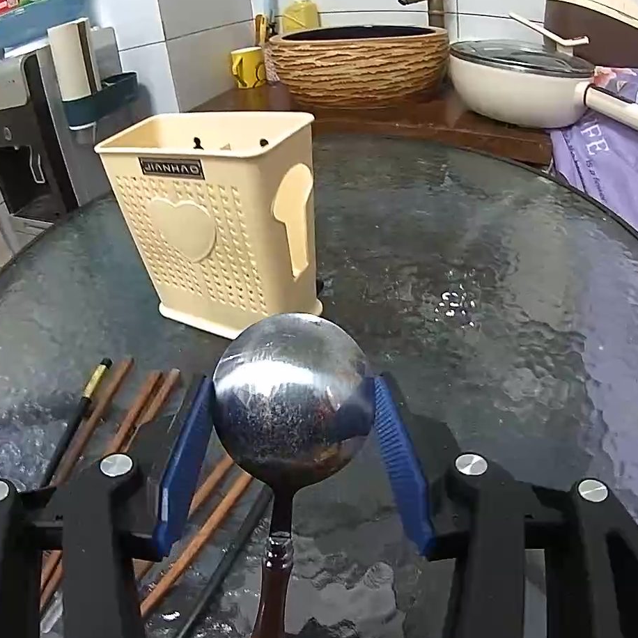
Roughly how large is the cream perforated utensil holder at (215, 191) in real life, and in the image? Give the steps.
Real span ≈ 16.9 cm
Edge pixels: (203, 113), (213, 332)
Apparent span = √((213 − 203)² + (332 − 113)²) = 219 px
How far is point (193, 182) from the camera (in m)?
0.244
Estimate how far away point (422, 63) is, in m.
0.712
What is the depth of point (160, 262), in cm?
32.0
